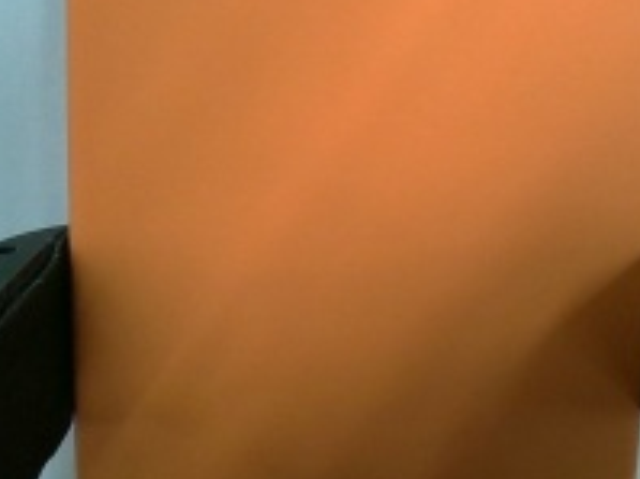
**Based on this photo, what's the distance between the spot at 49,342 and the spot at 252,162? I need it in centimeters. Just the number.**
3.1

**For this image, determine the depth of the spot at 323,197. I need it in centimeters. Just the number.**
8.0

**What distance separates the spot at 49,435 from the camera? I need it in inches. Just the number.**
3.1

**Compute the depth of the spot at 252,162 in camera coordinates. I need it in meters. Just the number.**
0.080

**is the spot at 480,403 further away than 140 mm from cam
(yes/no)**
No.

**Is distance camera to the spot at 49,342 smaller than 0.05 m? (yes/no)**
No.

